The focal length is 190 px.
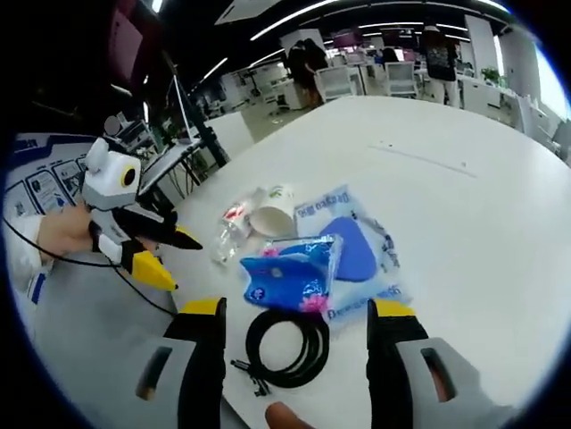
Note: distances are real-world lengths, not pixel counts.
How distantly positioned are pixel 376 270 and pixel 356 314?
7.0 cm

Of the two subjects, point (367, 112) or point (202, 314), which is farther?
point (367, 112)

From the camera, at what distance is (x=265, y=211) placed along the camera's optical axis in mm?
294

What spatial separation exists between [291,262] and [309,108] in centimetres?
408.3

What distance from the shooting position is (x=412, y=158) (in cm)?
35.8

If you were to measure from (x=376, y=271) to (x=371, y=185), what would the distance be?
184mm

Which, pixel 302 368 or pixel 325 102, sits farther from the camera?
pixel 325 102

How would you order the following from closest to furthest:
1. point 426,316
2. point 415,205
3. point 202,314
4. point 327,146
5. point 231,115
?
point 202,314 → point 426,316 → point 415,205 → point 327,146 → point 231,115

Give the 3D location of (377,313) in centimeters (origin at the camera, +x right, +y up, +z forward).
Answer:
(4.4, -5.0, 8.3)

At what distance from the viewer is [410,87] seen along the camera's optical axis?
5.677ft

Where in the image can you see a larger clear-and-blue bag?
(357, 254)

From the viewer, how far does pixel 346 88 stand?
2.237 m

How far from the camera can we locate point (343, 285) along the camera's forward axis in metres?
0.227

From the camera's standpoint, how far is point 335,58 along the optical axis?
238.2cm

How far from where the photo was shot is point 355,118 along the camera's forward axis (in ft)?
2.018

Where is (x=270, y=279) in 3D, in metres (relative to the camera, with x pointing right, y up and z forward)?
(-0.032, -0.086, 0.255)

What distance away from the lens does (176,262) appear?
36.8cm

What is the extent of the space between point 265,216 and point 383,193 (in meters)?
0.214
